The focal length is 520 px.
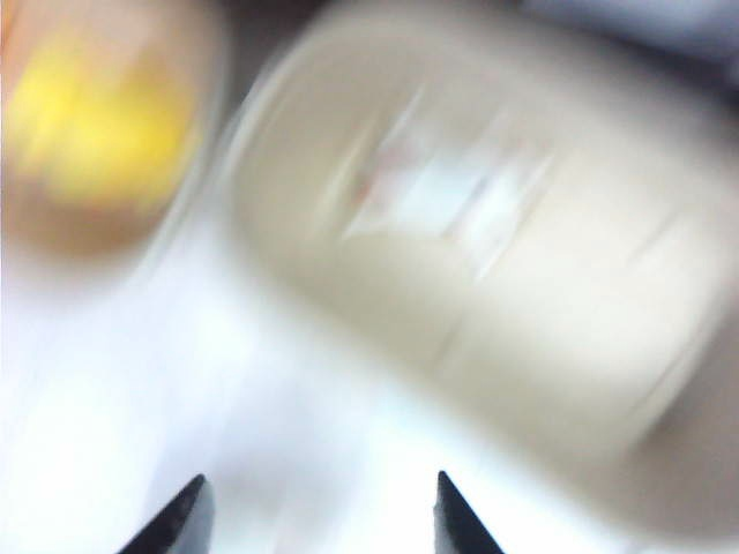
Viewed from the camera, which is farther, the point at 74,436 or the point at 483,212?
the point at 74,436

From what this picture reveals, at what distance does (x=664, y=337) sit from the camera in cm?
18.6

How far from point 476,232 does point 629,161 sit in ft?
0.19

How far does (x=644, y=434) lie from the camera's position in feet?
0.62

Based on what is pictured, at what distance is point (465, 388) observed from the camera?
19.8cm

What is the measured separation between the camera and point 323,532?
0.686 feet

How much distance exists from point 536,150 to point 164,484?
7.75 inches

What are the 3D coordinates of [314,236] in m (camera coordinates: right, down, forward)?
(-0.024, -0.015, 0.204)

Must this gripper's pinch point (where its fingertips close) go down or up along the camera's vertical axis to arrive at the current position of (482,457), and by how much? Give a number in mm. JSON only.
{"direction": "down", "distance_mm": 32}

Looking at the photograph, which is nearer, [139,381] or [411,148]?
[411,148]

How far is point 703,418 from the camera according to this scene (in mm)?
187

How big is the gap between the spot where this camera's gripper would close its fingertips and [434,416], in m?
0.11

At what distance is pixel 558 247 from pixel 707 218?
50 millimetres

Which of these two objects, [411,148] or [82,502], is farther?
[82,502]

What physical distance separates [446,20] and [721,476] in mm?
183

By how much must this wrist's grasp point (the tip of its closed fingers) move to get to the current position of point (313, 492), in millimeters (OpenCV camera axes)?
(-16, 49, 113)

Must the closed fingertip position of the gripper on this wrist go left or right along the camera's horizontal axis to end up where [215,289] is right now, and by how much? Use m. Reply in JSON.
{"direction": "left", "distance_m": 0.055}

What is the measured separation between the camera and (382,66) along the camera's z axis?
0.17 metres

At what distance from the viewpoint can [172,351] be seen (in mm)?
214

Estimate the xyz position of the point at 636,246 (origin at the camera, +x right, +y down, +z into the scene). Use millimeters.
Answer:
(92, -10, 186)

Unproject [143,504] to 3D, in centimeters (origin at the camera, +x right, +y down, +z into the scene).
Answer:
(-9.7, 9.6, 22.0)

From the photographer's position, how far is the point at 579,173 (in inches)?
7.38

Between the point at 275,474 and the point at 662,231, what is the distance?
171 mm

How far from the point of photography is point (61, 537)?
0.23 meters

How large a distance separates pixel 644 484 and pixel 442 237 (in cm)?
11.5
